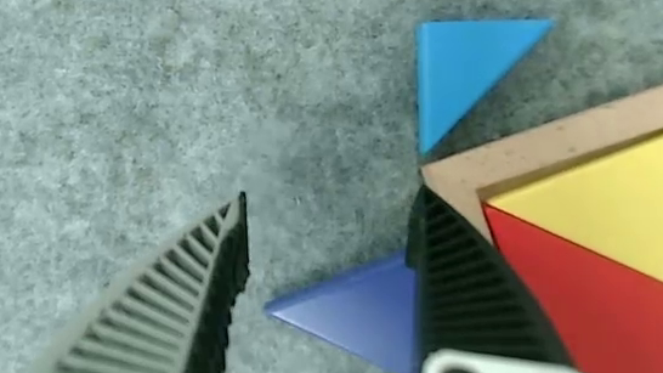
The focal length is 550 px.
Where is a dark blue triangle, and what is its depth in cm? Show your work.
Location: (361, 316)
Endpoints: (336, 344), (376, 261)
Span in pixels = sqrt((376 - 336)^2 + (344 - 261)^2) = 92 px
Real span: about 2.4 cm
Depth = focal length * real span / span in pixels = 550 * 2.4 / 92 = 14.3 cm
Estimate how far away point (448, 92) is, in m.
0.144
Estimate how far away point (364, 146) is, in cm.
15.7
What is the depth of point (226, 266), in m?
0.109
